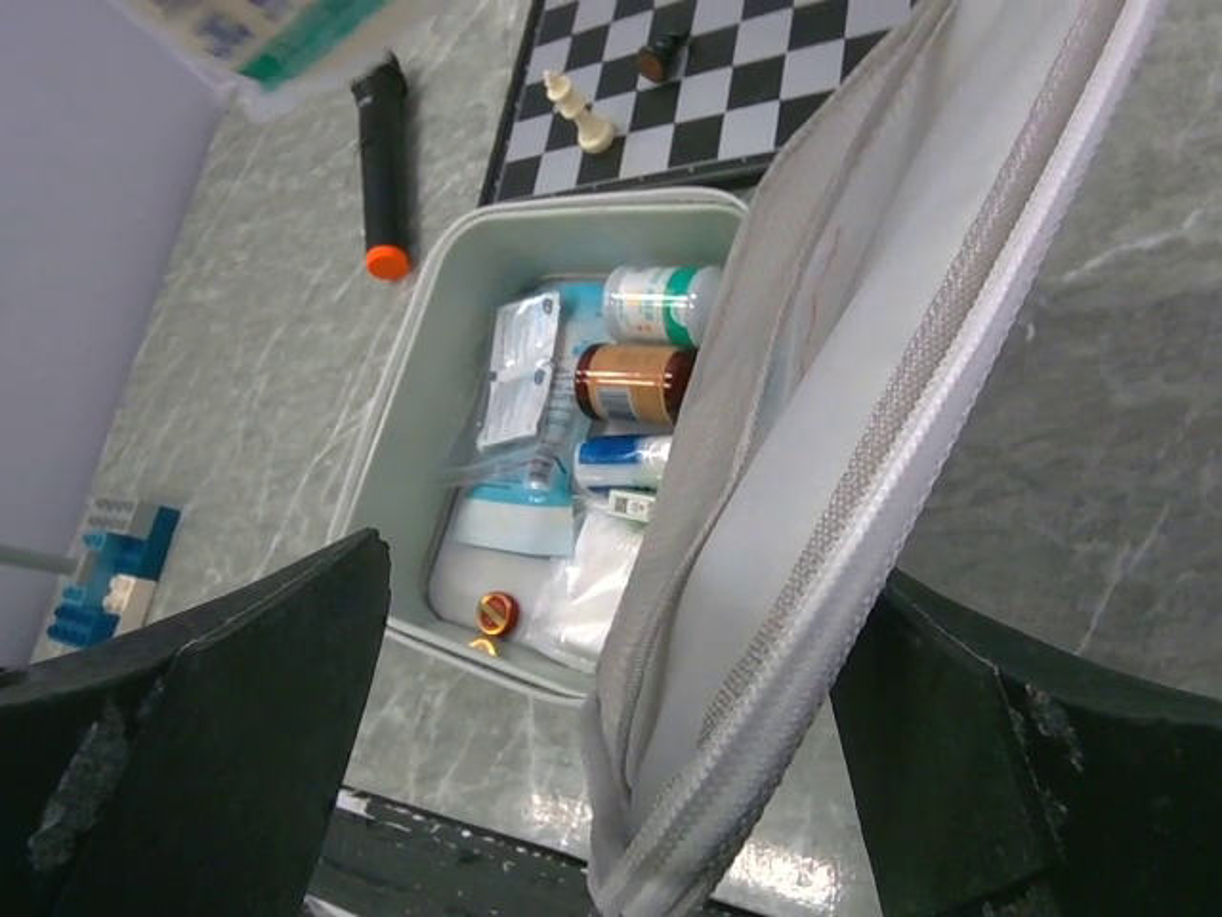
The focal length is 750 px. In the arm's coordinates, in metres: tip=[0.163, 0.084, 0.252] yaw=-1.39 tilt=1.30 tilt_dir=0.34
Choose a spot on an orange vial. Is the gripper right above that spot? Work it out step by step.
Orange vial: pixel (634, 383)
Where the gripper would land: (885, 665)
Gap right in the picture ≈ -0.099 m
Gap up in the picture ≈ 0.146 m
Picture right, in the arm's axes = (cos(yaw), sin(yaw)) = (cos(-1.39), sin(-1.39)) = (0.180, -0.984)
Picture up, in the arm's axes = (-sin(yaw), cos(yaw)) = (0.984, 0.180)
Move = gap right × picture right + gap up × picture up = -0.099 × (0.180, -0.984) + 0.146 × (0.984, 0.180) = (0.126, 0.124) m
Target = tip + move = (0.163, 0.084) + (0.126, 0.124) = (0.289, 0.208) m
Distance to move = √(0.126² + 0.124²) = 0.177 m
Lined up (within 0.02 m)? 0.177 ≥ 0.02, so no
